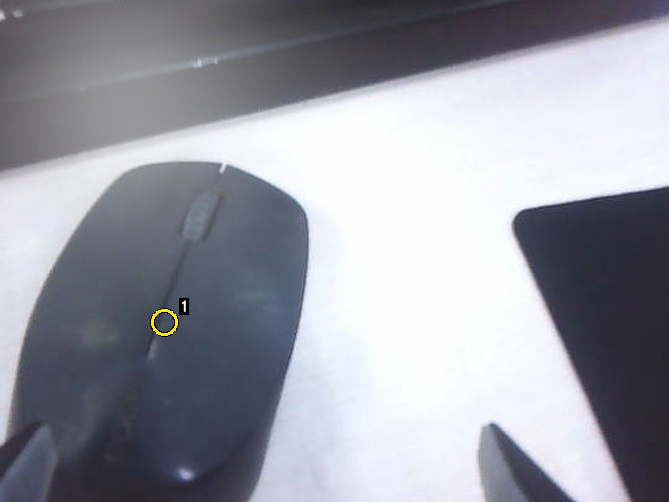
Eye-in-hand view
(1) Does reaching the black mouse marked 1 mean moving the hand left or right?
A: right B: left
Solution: B
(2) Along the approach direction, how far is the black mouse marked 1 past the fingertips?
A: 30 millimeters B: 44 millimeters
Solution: A
